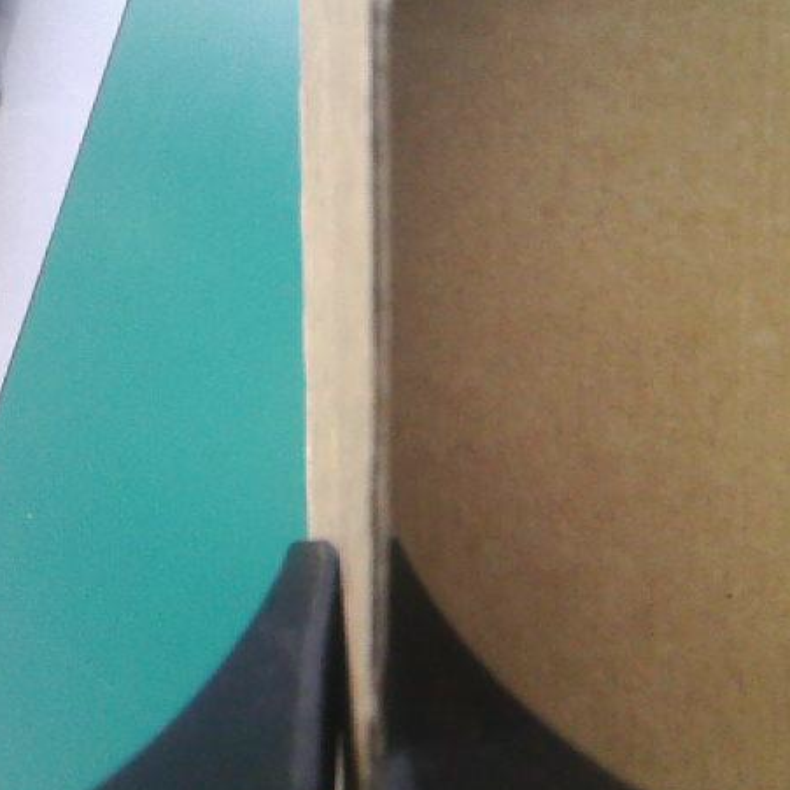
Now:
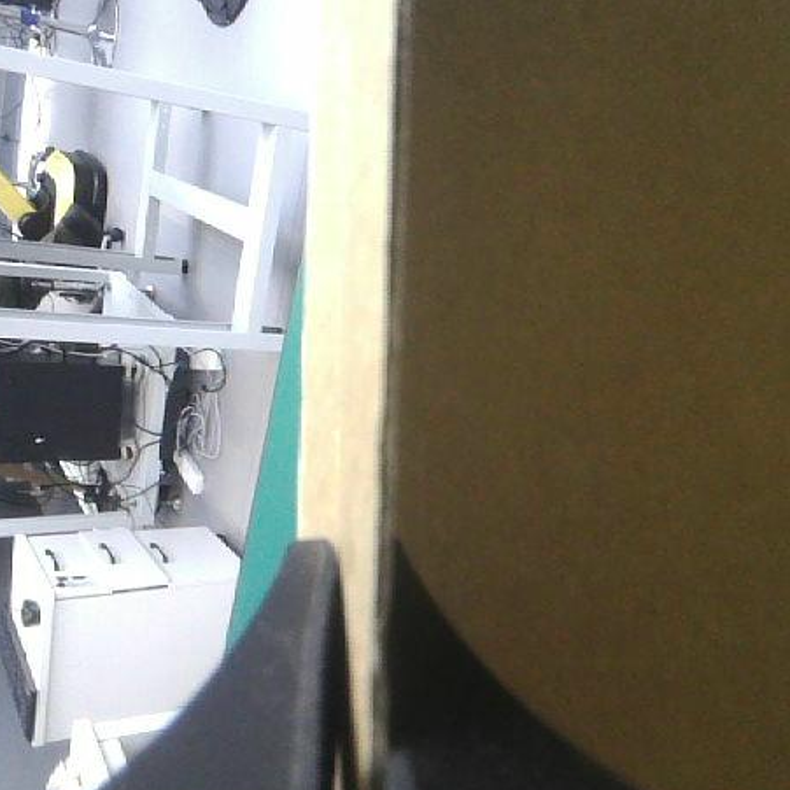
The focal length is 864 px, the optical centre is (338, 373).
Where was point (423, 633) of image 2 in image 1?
on the gripper
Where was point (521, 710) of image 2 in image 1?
on the gripper
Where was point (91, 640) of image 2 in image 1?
out of view
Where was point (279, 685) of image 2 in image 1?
on the gripper
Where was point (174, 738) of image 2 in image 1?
on the gripper
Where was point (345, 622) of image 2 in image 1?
moved
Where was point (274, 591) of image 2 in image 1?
on the gripper
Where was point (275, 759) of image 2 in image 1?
on the gripper
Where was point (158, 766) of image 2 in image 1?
on the gripper
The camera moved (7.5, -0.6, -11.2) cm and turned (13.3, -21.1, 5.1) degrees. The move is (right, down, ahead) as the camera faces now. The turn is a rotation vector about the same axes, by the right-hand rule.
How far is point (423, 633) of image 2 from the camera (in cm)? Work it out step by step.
In image 1: it moves with the camera, so can't triangulate
Depth by eye ≈ 8.9 cm
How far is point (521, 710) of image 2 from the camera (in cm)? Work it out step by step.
In image 1: it moves with the camera, so can't triangulate
Depth by eye ≈ 7.6 cm
